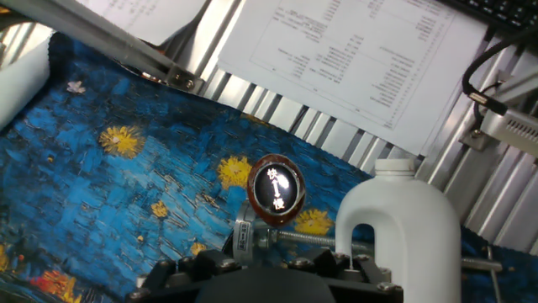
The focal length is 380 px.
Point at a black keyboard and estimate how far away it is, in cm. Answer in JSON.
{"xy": [510, 15], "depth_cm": 45.2}
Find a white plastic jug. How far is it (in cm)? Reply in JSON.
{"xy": [392, 203], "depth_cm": 37.8}
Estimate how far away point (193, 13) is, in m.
0.538
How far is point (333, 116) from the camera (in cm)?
49.8
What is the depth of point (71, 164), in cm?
55.7
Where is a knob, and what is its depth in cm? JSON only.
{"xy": [275, 185], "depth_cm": 25.8}
